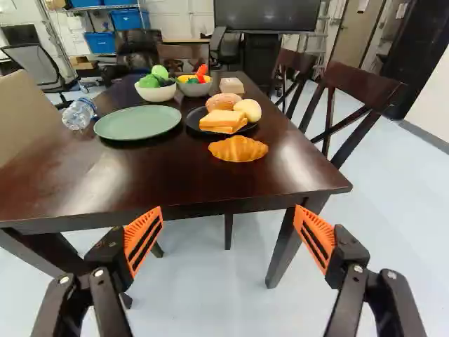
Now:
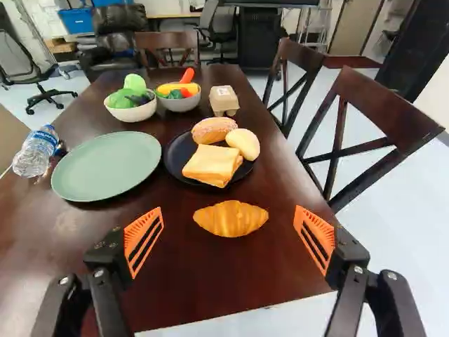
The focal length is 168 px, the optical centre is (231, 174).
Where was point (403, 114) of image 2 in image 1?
[376, 83]
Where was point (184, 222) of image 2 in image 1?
[200, 157]
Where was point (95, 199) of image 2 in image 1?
[130, 139]
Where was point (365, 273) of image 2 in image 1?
on the gripper
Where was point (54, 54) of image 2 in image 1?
[76, 70]
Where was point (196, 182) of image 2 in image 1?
[210, 132]
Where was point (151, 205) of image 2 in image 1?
[174, 145]
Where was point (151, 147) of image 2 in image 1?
[173, 112]
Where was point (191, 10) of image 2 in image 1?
[201, 37]
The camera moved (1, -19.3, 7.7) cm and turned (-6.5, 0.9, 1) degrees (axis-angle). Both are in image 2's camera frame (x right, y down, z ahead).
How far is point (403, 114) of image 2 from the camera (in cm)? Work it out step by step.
Same point in image 1: (376, 83)
Lens distortion: too large to triangulate
Depth by eye ≈ 38.5 cm
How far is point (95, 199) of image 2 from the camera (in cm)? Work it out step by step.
Same point in image 1: (130, 139)
Lens distortion: small
Without the rotation = (130, 139) rotated by (6.5, -0.9, -1) degrees = (122, 120)
Disparity in y = 120 - 199 = -79 px
Pixels from centre = 120 - 174 = -54 px
Depth = (focal length · move down - pixels from centre · move ahead) / disparity = (168 · (-19.3) - (-54) · 7.7) / (-79) = (-3242.4 - (-415.8)) / (-79) = -2826.6 / (-79) = 35.8 cm
